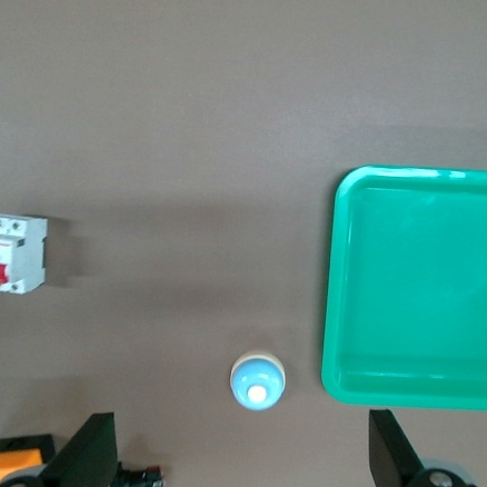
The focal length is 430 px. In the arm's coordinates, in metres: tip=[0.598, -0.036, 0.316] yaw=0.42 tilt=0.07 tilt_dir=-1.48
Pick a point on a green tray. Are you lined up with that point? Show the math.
Green tray: pixel (476, 285)
Spot straight below the gripper: (264, 262)
Offset right in the image ≈ 0.239 m
Offset up in the image ≈ -0.028 m
Image right, in the arm's axes = (cos(yaw), sin(yaw)) = (cos(0.42), sin(0.42)) = (0.913, 0.408)
Image up, in the arm's axes = (-sin(yaw), cos(yaw)) = (-0.408, 0.913)
Move = offset right * image right + offset up * image up = 0.239 * (0.913, 0.408) + (-0.028) * (-0.408, 0.913) = (0.230, 0.072) m
Goal = tip + move = (0.598, -0.036) + (0.230, 0.072) = (0.828, 0.036) m
Length of the move = sqrt(0.230^2 + 0.072^2) = 0.241 m
Lined up (within 0.02 m)? 0.241 >= 0.02, so no
